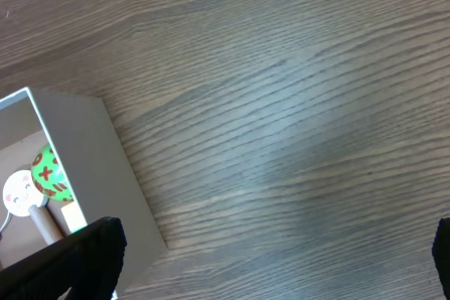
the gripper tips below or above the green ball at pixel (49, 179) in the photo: Below
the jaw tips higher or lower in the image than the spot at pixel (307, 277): Higher
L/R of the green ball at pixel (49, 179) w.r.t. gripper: Left
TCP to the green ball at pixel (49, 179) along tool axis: 6.9 in
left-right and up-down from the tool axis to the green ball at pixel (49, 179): 8.2 in to the left, then 4.1 in down
